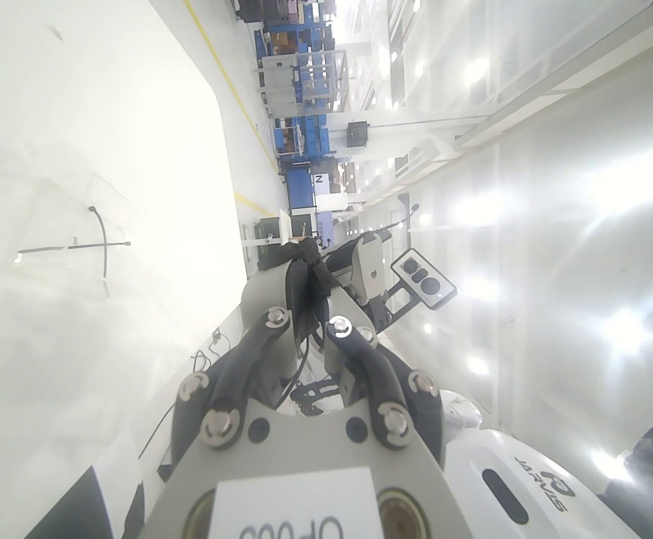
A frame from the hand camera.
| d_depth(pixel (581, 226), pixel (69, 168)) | 10ft |
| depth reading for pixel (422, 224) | 20ft |
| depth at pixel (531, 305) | 13ft |
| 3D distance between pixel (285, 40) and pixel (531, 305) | 22ft |
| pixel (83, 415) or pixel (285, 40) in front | pixel (83, 415) |
